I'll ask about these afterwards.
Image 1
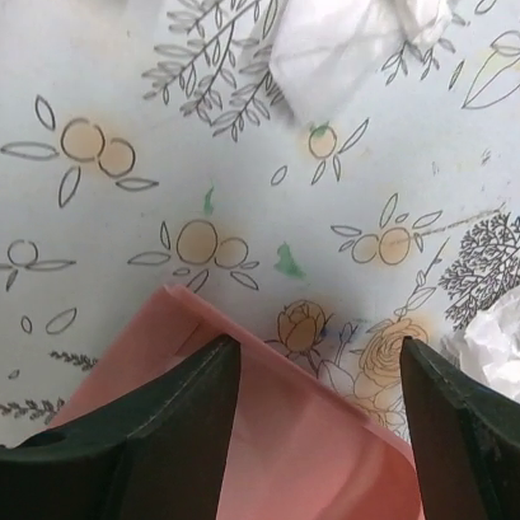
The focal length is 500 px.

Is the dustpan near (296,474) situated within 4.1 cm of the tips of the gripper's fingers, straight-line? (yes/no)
No
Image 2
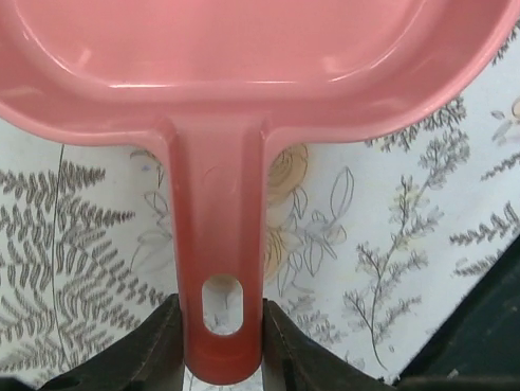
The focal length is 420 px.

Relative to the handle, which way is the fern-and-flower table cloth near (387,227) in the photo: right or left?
Right
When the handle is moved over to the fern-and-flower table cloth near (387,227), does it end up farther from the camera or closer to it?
Farther
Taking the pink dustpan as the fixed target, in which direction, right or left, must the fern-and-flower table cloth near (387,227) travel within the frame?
Left
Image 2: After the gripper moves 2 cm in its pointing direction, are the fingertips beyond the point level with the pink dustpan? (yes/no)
No
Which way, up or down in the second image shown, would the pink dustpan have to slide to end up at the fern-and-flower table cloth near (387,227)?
Down
